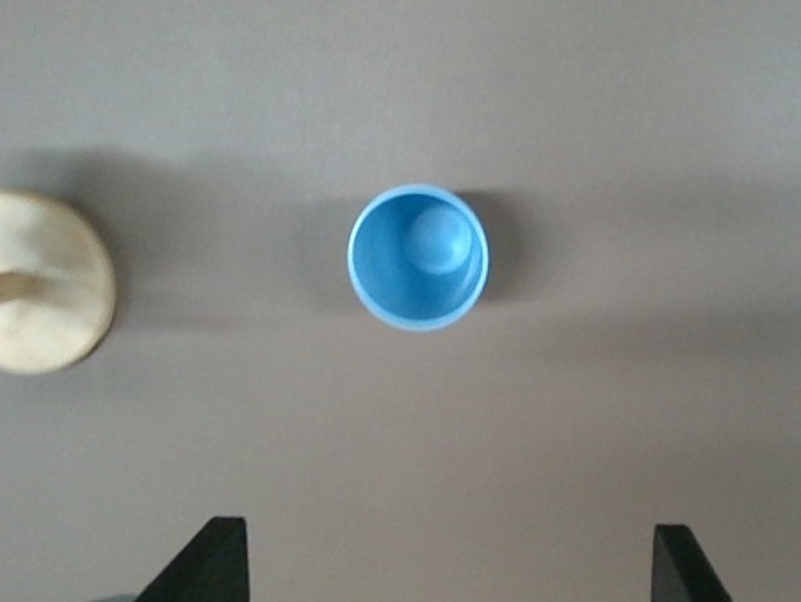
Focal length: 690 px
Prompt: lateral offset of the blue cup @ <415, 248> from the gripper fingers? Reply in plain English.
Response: Seen from the wrist camera, the blue cup @ <415, 248> is offset from the fingertips by 0.046 m left.

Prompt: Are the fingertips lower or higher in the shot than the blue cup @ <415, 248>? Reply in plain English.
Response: The fingertips are lower in the shot.

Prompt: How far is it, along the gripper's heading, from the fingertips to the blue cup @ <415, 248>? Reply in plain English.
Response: Moving straight along its axis, the tool tip reaches the level of the blue cup @ <415, 248> after 0.324 m.

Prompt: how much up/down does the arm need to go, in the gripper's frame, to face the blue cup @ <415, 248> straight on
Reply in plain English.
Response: The TCP, moving up or down in the tool frame to center on the blue cup @ <415, 248>, needs to go 0.071 m up.

